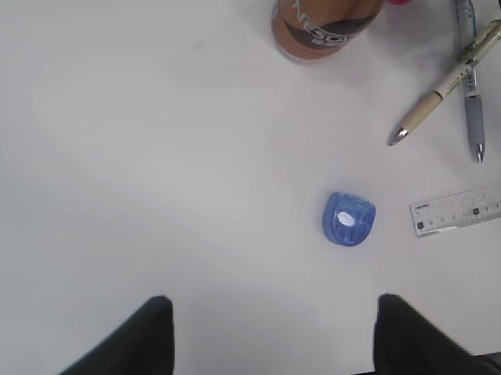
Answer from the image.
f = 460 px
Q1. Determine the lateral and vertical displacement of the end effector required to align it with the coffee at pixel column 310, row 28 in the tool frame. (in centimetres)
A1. 2.4 cm to the right; 7.4 cm up

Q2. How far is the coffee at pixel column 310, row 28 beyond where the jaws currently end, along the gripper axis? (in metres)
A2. Approximately 0.216 m

